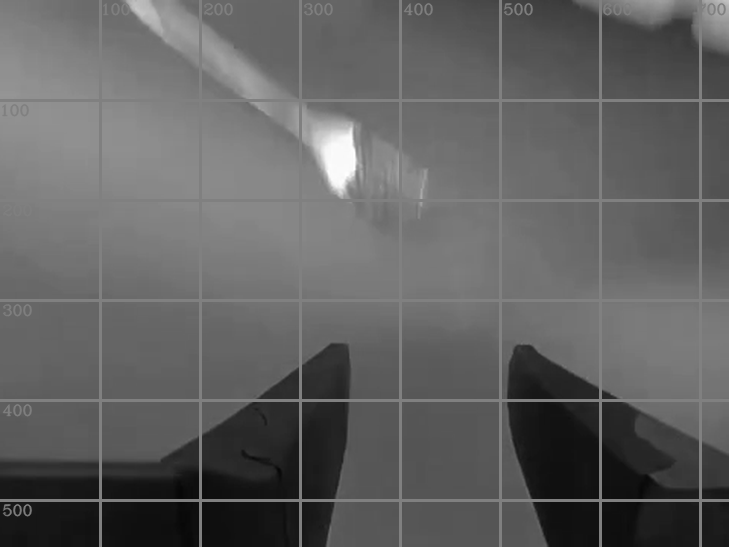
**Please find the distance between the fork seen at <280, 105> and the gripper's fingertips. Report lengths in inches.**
7.5

